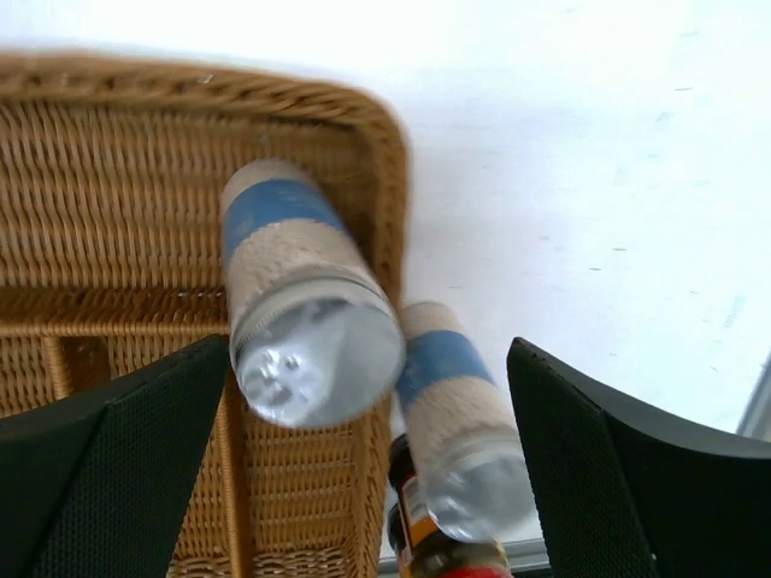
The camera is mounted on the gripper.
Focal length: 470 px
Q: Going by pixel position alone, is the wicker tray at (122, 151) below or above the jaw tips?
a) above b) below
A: a
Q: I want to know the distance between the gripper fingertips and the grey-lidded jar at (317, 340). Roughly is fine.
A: 2cm
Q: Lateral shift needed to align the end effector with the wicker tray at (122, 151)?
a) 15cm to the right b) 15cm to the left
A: b
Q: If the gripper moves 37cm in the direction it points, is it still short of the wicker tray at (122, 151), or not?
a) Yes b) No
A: b
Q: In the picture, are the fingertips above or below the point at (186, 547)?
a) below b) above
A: b
